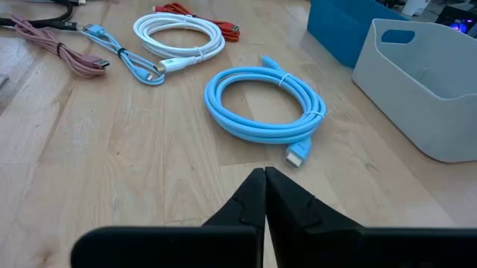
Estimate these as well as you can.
What's the approach-axis offset to the blue bin near <340, 18> from the fingertips? About 33.2 centimetres.
What's the approach-axis offset to the white bin near <434, 116> from the fingertips? About 13.4 centimetres.
The blue bin near <340, 18> sits on which side of the fingers, left or right? Right.
Looking at the wrist feed, should the fingers be moved up or down to point at the blue bin near <340, 18>? Up.
Is the white bin near <434, 116> to the gripper's left or to its right? Right.
